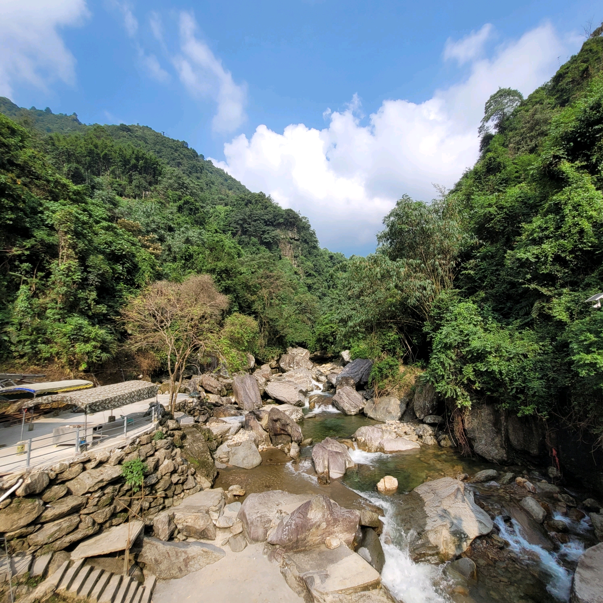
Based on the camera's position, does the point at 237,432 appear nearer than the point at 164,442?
No

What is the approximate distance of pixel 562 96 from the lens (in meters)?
27.4

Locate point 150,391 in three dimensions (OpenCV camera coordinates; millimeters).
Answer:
(-5793, 3451, 10883)

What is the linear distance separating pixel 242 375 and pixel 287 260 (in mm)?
43021

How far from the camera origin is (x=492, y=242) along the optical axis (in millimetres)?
14172

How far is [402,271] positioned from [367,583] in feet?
36.3

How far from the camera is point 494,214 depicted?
44.4ft

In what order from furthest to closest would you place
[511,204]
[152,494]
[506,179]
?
[506,179] > [511,204] > [152,494]

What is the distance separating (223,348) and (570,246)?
563 inches

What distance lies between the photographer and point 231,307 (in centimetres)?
2658

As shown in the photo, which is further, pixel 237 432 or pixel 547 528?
pixel 237 432

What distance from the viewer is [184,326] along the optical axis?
14016 mm

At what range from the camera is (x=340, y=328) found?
2030 cm

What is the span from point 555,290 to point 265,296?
22.6 metres

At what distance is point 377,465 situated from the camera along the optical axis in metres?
11.3

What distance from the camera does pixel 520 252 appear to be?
10164 millimetres

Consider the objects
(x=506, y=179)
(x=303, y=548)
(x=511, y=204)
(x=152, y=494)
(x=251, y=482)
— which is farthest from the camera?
(x=506, y=179)

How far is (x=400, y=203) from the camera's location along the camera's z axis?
14438mm

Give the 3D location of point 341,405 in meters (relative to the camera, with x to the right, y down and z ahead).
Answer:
(2.54, 6.65, 18.11)

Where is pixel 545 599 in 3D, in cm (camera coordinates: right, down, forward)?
(510, 624, 591)

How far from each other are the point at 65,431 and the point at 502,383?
14643 mm

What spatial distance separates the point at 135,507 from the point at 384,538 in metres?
6.90

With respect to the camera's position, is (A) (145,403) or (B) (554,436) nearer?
(B) (554,436)
